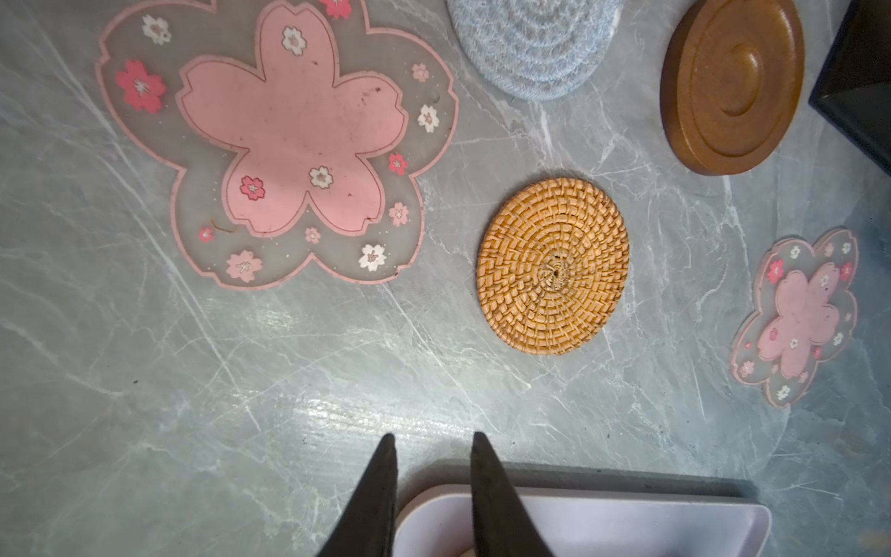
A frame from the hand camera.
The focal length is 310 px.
Before approaching the rattan coaster at (552, 268), how far must I move horizontally and vertically to be lined up? Measure in millimeters. Tell me briefly. Answer: 73 mm to the right and 2 mm up, roughly.
If the gripper were to line up with the spiral coaster at (533, 45), would it shift left or right? Tell me briefly. Answer: Right, judging by the image.
How far are the pincers' tips from the brown ringed coaster at (734, 59)? Measure in millimeters. Answer in a sentence. Answer: The gap is 284 mm.
How deep is the rattan coaster at (552, 268) relative to the fingertips, in the gripper's pointing direction? Measure in millimeters. Answer in a sentence. Answer: That'd be 115 mm.
